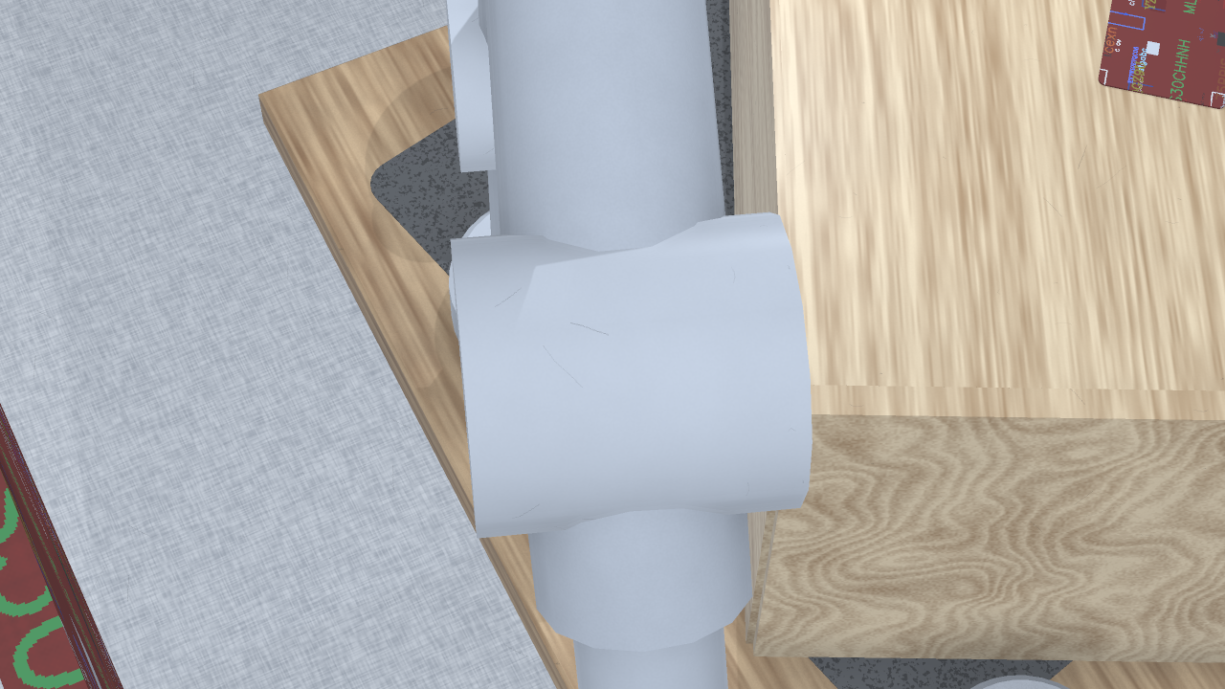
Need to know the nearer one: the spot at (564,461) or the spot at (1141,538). The spot at (564,461).
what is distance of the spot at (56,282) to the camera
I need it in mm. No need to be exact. 2029 millimetres.
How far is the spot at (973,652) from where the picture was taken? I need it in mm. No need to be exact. 1045 millimetres.
